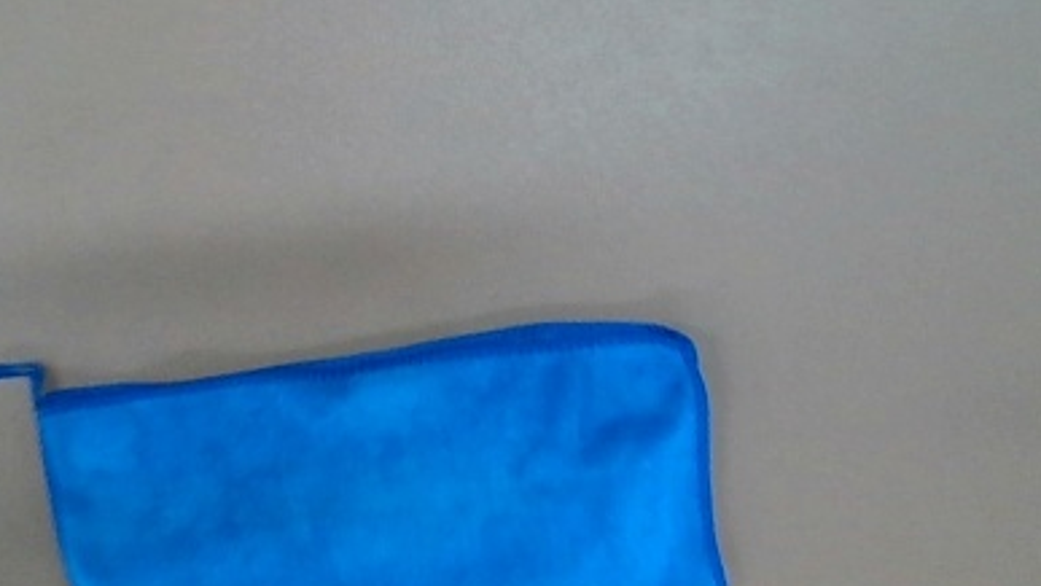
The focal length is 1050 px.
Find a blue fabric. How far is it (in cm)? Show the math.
Position in the image: (474, 495)
Opposite edges: (56, 531), (708, 480)
Size in the image = √((708 − 56)² + (531 − 480)²) = 654 px
Real size ≈ 29.1 cm
Depth = focal length × real size ÷ size in the image = 1050 × 29.1 ÷ 654 = 46.7 cm
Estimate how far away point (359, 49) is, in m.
0.416
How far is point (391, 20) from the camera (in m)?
0.412
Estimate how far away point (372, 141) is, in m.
0.425
